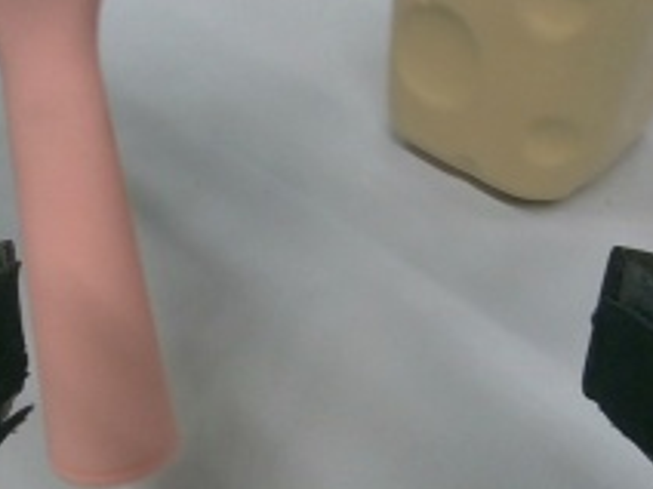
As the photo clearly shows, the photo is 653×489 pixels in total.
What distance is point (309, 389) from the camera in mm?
206

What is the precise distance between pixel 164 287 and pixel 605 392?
6.52 inches

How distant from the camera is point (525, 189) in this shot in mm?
245

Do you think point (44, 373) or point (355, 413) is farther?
point (355, 413)

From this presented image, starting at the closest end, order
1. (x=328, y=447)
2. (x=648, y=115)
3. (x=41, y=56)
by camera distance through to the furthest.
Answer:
(x=41, y=56) < (x=328, y=447) < (x=648, y=115)

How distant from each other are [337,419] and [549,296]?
0.272 ft

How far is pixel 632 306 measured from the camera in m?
0.090

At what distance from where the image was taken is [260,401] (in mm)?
203

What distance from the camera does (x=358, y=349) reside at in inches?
8.49

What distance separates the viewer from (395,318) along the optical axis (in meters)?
0.224

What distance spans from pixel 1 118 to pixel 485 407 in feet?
0.806

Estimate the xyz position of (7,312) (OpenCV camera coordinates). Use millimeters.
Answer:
(-42, 9, 83)

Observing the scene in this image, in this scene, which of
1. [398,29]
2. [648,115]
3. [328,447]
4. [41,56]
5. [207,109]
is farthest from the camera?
[207,109]

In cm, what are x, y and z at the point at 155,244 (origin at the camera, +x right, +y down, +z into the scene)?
(-6.4, 0.0, 24.6)

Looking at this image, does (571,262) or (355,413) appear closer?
(355,413)

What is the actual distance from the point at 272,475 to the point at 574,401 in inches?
3.54

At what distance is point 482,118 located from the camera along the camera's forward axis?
0.772 feet

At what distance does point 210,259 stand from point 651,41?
0.509 feet

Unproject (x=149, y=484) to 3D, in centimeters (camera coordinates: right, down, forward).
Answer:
(-5.0, 6.8, 18.5)

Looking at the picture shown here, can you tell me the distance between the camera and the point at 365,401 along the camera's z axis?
204 mm

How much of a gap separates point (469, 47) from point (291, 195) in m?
0.084

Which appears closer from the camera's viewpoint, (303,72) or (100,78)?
(100,78)

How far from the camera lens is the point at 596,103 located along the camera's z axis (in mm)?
217
